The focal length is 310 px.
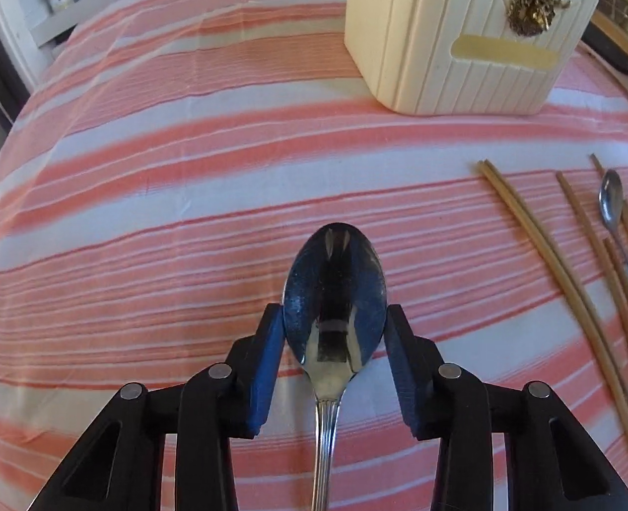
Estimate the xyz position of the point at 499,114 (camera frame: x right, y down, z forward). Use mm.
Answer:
(138, -104, 181)

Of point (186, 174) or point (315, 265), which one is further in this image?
point (186, 174)

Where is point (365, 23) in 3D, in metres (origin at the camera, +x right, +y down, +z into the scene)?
(0.033, -0.157, 0.163)

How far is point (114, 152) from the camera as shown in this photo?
0.561ft

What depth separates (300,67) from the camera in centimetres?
19.9

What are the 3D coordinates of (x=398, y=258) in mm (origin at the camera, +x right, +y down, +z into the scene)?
(40, 2, 140)

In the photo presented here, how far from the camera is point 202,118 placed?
17.9 cm

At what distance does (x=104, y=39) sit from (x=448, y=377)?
50.2cm

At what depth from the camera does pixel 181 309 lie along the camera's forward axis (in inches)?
5.19

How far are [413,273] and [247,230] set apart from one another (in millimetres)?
81

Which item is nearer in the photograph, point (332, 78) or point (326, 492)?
point (326, 492)

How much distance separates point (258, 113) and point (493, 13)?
156 mm

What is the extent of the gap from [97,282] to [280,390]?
113 mm

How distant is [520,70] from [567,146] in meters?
0.083

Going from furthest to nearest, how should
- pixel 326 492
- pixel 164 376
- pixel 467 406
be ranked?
1. pixel 164 376
2. pixel 326 492
3. pixel 467 406

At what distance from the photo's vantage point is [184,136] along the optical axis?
0.173 metres

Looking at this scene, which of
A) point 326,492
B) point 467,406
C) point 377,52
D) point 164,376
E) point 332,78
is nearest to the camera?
point 467,406

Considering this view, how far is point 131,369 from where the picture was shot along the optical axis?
4.73 inches

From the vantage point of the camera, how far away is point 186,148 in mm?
169

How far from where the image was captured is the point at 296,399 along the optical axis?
117 mm

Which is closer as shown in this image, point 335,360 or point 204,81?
point 335,360

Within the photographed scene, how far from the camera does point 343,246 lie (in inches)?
4.28

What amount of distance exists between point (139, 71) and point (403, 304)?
0.947 ft
